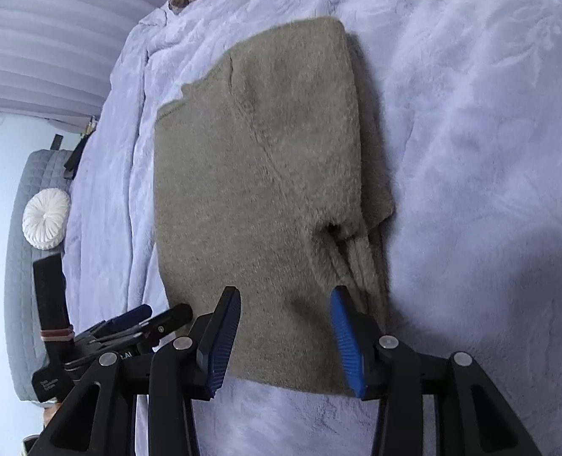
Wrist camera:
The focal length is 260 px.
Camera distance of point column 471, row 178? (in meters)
Roughly 0.091 m from the viewpoint.
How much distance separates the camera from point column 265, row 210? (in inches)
Somewhere near 6.2 in.
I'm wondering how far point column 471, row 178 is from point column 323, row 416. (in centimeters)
15.7 cm
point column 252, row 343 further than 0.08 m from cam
yes
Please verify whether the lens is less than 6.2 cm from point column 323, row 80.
no
